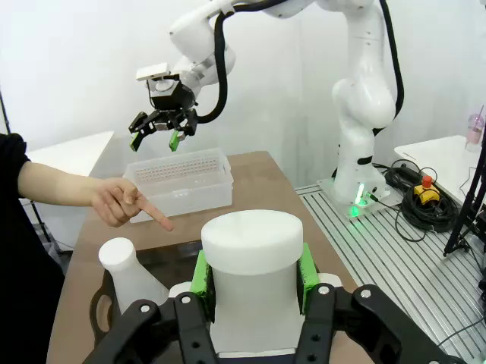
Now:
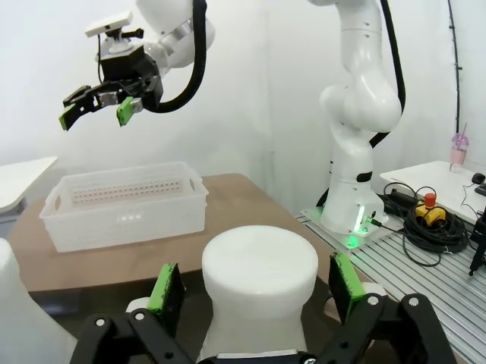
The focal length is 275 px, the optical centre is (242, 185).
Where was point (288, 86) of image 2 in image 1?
[320, 56]
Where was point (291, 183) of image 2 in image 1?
[323, 144]
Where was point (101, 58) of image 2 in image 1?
[151, 95]
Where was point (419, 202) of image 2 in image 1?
[421, 180]
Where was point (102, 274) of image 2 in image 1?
[164, 237]
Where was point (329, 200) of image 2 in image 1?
[337, 176]
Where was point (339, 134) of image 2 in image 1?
[345, 124]
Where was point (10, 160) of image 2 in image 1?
[70, 137]
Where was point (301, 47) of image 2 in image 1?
[331, 19]
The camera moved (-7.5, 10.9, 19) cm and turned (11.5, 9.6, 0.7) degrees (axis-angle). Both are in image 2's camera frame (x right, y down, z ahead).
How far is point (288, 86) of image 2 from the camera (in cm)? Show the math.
In image 1: (320, 56)
Lens distortion: too large to triangulate
Depth ~ 154.2 cm
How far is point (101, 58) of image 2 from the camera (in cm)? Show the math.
In image 1: (151, 95)
Lens distortion: too large to triangulate
Depth ~ 34.2 cm
